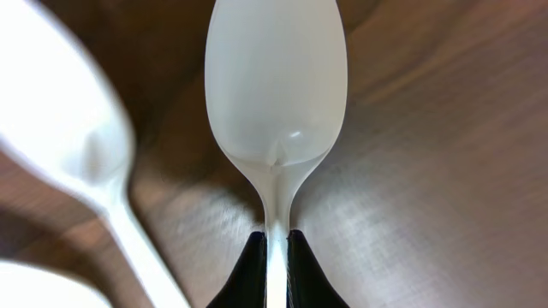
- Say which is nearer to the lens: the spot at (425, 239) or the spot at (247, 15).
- The spot at (247, 15)
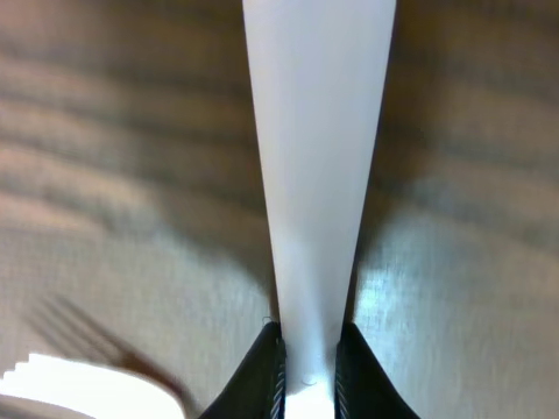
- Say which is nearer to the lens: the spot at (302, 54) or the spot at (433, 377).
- The spot at (302, 54)
